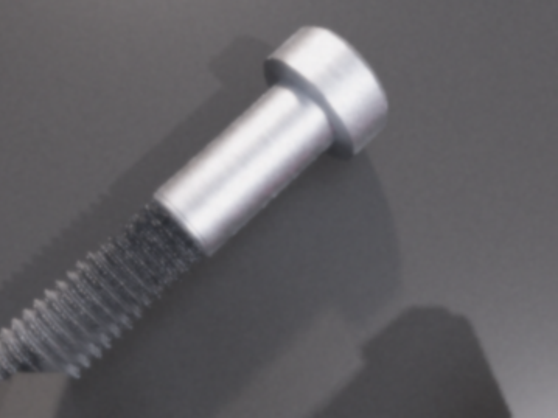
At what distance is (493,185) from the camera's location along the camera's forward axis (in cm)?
10.9

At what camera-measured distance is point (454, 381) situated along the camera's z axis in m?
0.10

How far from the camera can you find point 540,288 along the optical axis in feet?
0.35

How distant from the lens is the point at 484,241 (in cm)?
10.7

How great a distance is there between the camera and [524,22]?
116 millimetres

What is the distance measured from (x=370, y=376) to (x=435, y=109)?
44 millimetres

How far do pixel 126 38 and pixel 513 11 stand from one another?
2.48 inches

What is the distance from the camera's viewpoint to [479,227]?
108mm

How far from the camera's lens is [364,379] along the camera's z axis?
10.1 cm

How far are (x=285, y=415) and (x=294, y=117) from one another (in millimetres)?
44

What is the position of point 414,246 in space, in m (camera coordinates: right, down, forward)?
(0.021, 0.006, 0.106)

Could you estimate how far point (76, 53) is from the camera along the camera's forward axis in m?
0.11

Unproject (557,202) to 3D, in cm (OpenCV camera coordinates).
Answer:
(4.4, -0.1, 10.9)

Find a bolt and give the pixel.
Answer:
(196,209)

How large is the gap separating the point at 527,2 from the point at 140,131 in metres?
0.07
